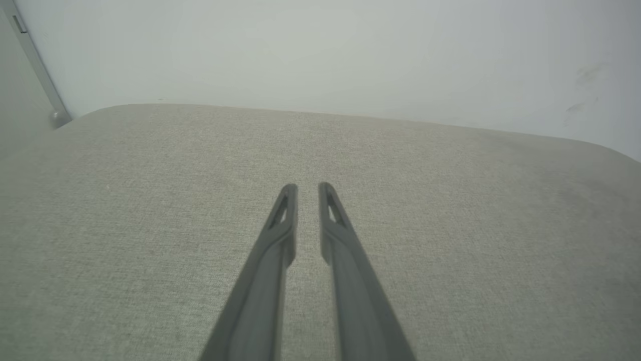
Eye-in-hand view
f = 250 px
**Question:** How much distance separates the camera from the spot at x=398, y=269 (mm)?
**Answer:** approx. 205 mm

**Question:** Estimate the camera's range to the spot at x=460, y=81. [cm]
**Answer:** approx. 61.9 cm

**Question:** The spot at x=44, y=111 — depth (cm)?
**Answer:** approx. 60.9 cm

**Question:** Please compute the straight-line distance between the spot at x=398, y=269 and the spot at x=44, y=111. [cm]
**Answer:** approx. 91.8 cm

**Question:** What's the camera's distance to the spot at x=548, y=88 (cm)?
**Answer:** approx. 62.8 cm

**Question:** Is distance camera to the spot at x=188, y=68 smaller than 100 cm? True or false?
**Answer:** true

